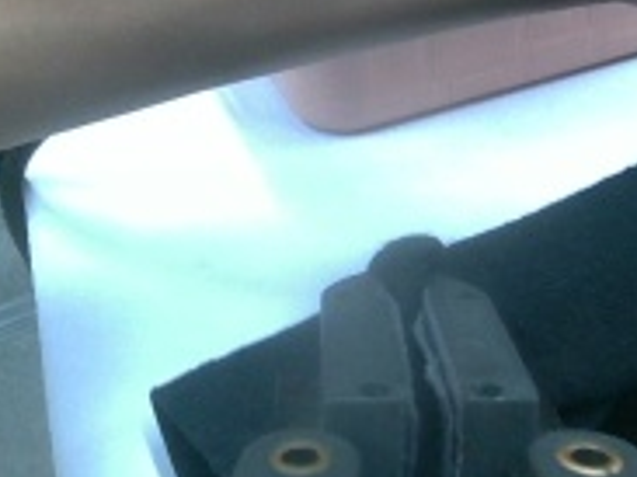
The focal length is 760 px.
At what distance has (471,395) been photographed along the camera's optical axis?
0.077 m

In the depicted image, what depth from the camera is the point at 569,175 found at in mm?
303

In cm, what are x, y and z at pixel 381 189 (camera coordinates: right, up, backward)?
(2.6, 1.9, -31.0)

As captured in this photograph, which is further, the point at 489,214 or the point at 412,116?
the point at 412,116

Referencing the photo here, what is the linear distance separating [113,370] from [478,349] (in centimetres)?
19.2

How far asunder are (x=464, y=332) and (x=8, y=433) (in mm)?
1170

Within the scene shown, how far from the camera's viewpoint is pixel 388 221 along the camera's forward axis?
0.970ft

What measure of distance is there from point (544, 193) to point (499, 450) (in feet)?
0.769

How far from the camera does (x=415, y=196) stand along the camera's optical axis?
0.305m

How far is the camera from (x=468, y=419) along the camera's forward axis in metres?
0.076

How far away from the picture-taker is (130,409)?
9.51 inches

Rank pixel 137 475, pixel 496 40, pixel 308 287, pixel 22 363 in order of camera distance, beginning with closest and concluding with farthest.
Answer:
1. pixel 137 475
2. pixel 308 287
3. pixel 496 40
4. pixel 22 363

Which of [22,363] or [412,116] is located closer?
[412,116]

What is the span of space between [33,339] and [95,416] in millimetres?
1111

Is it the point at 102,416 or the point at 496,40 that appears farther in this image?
the point at 496,40

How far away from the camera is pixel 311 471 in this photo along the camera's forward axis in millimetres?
67

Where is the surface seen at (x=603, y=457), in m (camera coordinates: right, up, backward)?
(0.027, -0.021, -0.070)

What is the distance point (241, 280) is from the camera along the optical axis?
0.280 meters

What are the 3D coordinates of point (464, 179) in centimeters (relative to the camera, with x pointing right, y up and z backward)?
(5.9, 2.4, -30.9)

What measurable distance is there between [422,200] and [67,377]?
149 mm

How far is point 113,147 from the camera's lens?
35.8 centimetres

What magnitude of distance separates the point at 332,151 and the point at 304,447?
27.1 cm

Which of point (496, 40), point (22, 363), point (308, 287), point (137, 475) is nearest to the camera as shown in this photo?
point (137, 475)
